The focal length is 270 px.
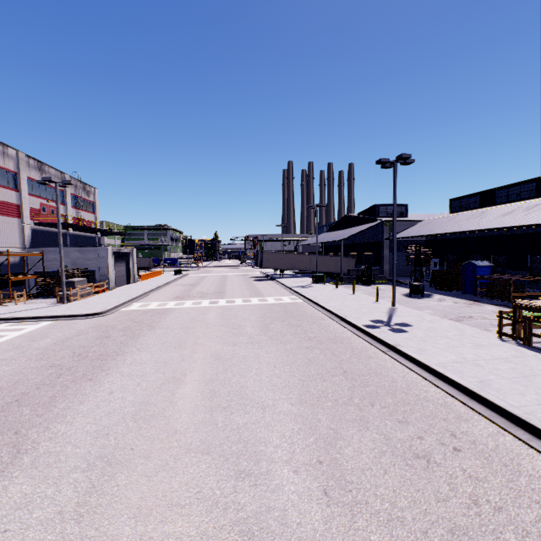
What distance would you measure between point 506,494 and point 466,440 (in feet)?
4.29

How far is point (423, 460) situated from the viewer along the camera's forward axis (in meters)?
5.31

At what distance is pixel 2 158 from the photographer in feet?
85.6

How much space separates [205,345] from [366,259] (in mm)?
34331

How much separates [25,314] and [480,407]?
25100 millimetres

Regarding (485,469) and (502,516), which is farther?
(485,469)

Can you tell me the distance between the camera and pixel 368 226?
35.6 metres

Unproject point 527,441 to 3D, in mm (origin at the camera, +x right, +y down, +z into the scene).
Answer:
(5379, 3589, 5672)

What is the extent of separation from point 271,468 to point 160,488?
202 cm

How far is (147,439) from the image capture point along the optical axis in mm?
6078

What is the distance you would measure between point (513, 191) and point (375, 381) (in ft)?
105

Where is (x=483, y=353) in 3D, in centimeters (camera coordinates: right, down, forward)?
(787, 307, 997)

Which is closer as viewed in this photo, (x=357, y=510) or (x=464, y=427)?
(x=357, y=510)

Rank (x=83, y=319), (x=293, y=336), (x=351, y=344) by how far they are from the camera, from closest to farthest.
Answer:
(x=351, y=344) → (x=293, y=336) → (x=83, y=319)

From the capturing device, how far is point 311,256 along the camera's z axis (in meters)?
43.1

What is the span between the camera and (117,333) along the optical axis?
14.4 meters

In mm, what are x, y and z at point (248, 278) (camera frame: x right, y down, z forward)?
(-3569, 1329, 44781)

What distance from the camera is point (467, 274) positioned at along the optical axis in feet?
78.7

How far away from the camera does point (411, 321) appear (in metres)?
14.7

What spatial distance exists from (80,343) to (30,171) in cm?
2820

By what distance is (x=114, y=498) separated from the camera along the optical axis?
461 cm

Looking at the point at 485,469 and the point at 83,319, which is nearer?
the point at 485,469

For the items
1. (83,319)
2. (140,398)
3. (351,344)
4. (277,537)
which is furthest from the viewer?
(83,319)
